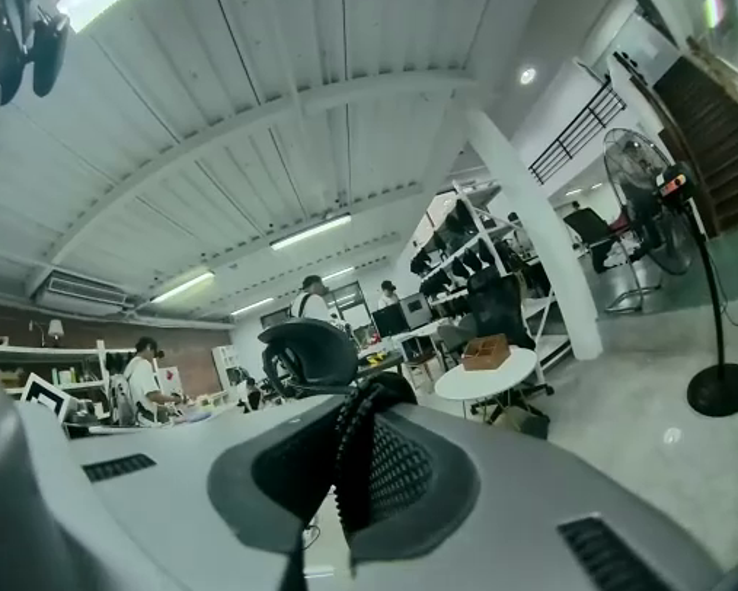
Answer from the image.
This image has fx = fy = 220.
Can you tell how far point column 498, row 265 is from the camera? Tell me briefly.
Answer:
About 1.77 m from the camera.
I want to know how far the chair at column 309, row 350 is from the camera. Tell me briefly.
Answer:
Around 0.44 m.
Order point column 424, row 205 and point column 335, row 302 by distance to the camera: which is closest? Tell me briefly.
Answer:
It looks like point column 424, row 205 is nearer.
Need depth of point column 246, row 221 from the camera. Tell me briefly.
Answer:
2.65 m.
